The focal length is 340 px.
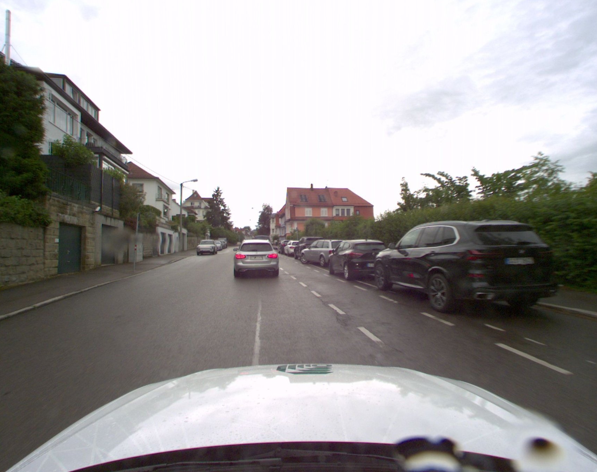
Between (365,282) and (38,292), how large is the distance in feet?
31.6

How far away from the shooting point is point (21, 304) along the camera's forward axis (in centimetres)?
809

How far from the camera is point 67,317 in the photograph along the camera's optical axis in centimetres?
704

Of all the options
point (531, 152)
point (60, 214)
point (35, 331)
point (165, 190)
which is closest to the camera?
point (35, 331)

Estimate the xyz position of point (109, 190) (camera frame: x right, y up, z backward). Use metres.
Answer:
(-11.04, 2.63, -19.87)

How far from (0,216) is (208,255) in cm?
1947

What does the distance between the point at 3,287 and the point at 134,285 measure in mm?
3745

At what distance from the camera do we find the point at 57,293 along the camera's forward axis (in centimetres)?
964

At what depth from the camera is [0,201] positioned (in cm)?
1042

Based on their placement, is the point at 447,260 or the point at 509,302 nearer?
the point at 447,260

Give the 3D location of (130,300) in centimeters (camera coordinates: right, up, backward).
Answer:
(-426, -162, -862)

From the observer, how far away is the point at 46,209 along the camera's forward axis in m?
12.5

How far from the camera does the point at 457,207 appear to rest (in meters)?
12.3

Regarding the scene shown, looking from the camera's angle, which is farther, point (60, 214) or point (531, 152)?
point (60, 214)

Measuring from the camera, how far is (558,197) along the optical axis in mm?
9052

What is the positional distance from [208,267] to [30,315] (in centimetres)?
1039

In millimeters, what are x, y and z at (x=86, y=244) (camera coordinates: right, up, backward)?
(-10119, -383, -16198)

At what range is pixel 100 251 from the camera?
705 inches

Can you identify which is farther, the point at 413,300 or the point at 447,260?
the point at 413,300

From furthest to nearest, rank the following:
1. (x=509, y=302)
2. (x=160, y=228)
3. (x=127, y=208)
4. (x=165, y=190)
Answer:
(x=165, y=190) > (x=160, y=228) > (x=127, y=208) > (x=509, y=302)

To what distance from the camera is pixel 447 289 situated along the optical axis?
249 inches

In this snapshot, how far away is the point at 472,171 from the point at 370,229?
6.51 metres

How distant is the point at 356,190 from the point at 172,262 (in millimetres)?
58080
